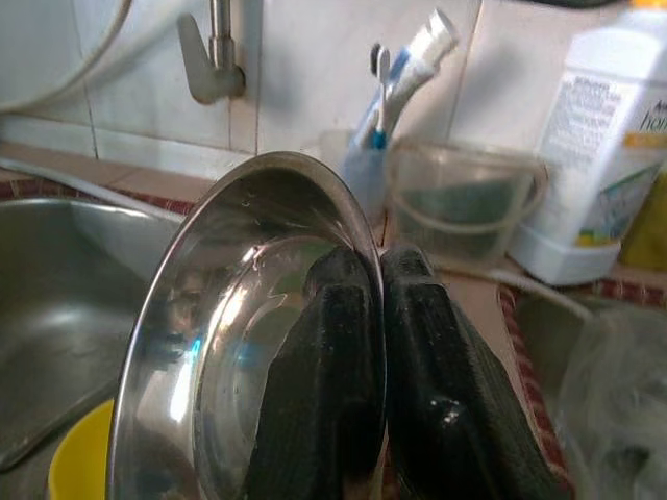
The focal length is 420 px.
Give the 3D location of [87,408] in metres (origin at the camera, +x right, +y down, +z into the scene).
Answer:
(-0.226, 0.153, 0.384)

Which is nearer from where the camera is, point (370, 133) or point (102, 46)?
point (370, 133)

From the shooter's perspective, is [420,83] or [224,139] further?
[224,139]

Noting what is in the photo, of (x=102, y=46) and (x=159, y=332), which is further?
(x=102, y=46)

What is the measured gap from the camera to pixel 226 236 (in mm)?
191

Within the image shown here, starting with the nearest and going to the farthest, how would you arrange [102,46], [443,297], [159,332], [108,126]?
[443,297] → [159,332] → [102,46] → [108,126]

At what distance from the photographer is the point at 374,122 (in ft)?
1.124

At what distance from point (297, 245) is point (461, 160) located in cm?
18.9

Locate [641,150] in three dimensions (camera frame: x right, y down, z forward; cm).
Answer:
(22.1, -6.6, 29.7)

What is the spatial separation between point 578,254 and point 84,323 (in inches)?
19.07

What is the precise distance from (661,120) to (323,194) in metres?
0.291

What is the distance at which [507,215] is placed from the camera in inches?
12.57

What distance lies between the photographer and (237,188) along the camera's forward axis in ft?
0.544

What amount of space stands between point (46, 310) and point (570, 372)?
500mm

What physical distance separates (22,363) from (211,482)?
0.353m

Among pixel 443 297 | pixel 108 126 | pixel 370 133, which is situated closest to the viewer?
pixel 443 297

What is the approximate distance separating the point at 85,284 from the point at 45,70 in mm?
231

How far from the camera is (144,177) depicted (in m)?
0.453

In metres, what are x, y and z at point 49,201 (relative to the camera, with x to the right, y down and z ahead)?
(-0.275, -0.041, 0.406)

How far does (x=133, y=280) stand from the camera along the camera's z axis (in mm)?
434

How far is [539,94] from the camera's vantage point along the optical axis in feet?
1.230

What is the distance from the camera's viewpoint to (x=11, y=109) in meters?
0.463

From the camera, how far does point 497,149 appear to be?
1.316ft
